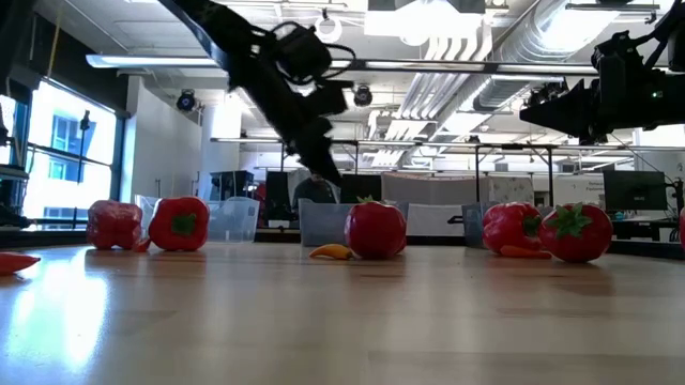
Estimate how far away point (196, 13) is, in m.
0.457
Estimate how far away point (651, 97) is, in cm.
39.4
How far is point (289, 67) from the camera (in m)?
0.500
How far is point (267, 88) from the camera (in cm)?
47.7
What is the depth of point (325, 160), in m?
0.515
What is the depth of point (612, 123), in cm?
41.2
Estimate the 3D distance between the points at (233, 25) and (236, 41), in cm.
2.2
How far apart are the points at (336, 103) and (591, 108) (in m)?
0.317
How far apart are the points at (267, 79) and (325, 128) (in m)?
0.120
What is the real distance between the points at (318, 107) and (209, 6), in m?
0.191
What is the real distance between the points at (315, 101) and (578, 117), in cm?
33.5
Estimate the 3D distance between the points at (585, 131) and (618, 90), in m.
0.179
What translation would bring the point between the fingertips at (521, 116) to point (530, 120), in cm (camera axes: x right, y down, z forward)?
0.5, 0.8, -1.2
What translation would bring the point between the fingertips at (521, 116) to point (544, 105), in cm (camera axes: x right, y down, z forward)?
1.8, -0.9, -2.3
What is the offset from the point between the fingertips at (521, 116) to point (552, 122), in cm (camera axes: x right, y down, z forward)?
2.3, 1.5, -3.2
